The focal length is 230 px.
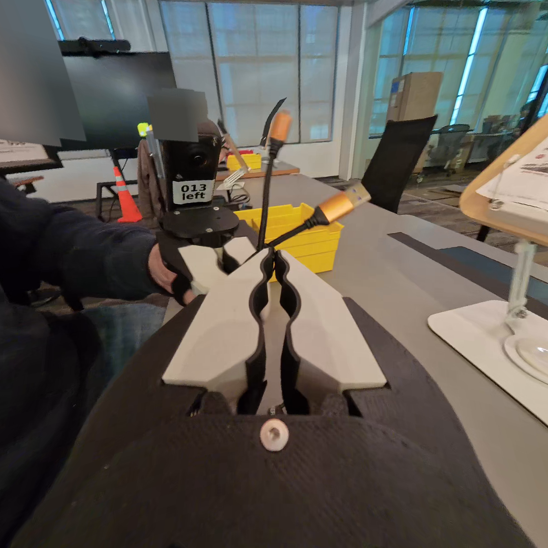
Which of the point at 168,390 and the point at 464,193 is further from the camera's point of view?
the point at 464,193

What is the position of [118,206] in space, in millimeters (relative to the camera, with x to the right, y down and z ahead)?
(-2540, -1083, 3787)

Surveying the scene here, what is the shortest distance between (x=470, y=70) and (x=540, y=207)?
6501 millimetres

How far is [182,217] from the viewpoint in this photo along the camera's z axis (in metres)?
0.228

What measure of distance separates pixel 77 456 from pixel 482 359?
0.398m

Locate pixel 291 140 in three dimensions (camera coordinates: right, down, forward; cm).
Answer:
(36.5, -279.1, 489.3)

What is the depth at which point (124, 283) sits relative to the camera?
312 millimetres

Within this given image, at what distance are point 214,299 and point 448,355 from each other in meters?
0.345

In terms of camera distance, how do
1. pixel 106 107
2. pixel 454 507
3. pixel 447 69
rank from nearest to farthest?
pixel 454 507 → pixel 106 107 → pixel 447 69

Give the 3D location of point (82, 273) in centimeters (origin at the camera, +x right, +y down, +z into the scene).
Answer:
(-26.5, 0.0, 32.2)

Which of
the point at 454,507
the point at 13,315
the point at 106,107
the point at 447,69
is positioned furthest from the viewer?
the point at 447,69

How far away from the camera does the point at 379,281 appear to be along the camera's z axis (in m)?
0.464

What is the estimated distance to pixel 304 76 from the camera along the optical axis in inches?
174.94

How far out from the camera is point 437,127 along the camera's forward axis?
4712 mm

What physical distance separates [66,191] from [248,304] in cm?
527.4

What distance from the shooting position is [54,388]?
245mm

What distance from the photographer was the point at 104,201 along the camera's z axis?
3976 mm

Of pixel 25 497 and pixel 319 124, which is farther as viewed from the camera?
pixel 319 124

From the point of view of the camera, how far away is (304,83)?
14.749 ft

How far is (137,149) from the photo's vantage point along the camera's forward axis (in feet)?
10.721

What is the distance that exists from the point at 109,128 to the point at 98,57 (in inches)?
27.47

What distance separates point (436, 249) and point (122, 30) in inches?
204.98

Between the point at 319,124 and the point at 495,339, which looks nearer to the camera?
the point at 495,339
